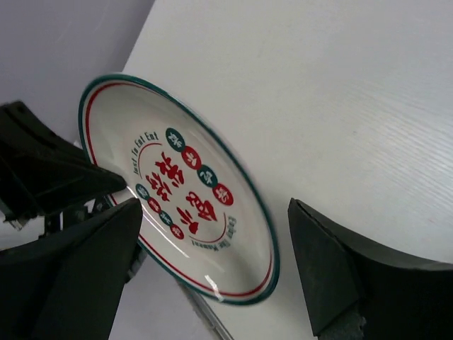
(1) The gripper tips — how far from the lettered plate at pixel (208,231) (cm)? Leave out the unit.
Solution: 7.4
